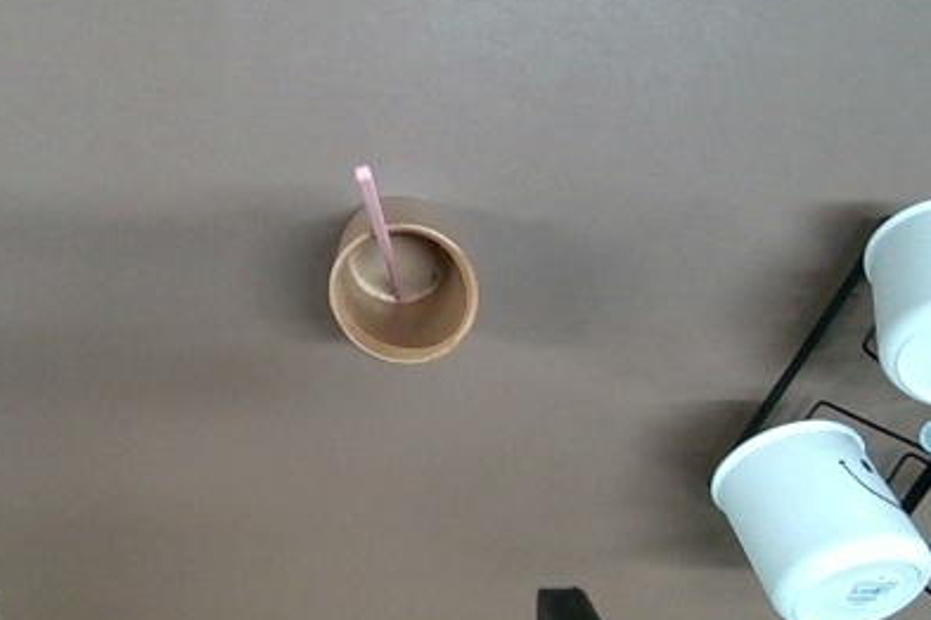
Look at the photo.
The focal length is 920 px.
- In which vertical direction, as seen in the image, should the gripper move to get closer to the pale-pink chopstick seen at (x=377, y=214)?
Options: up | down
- up
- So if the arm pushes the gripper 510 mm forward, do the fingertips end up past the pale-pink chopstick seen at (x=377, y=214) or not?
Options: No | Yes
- Yes
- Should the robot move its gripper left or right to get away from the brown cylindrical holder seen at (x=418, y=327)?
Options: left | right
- left
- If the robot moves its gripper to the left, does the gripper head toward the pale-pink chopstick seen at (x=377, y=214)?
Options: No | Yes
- No
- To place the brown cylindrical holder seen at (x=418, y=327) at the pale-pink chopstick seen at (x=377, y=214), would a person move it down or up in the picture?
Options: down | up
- up
